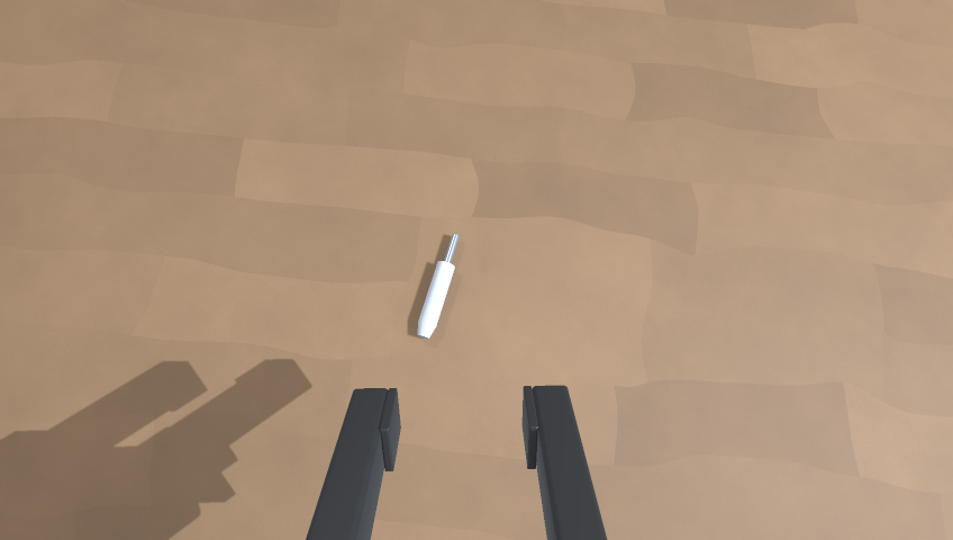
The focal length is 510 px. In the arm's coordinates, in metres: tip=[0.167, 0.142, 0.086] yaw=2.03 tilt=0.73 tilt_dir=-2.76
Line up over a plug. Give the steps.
Plug: pixel (437, 291)
Where the gripper would land, going straight down: (453, 411)
Gap right in the picture: about -0.008 m
Gap up in the picture: about 0.060 m
Picture right, in the arm's axes = (cos(yaw), sin(yaw)) = (cos(2.03), sin(2.03)) = (-0.443, 0.896)
Picture up, in the arm's axes = (-sin(yaw), cos(yaw)) = (-0.896, -0.443)
Move = gap right * picture right + gap up * picture up = -0.008 * (-0.443, 0.896) + 0.060 * (-0.896, -0.443) = (-0.050, -0.034) m
Goal = tip + move = (0.167, 0.142) + (-0.050, -0.034) = (0.117, 0.108) m
Distance to move = sqrt((-0.050)^2 + (-0.034)^2) = 0.060 m
Lined up before the move (within 0.02 m)? 0.060 >= 0.02, so no
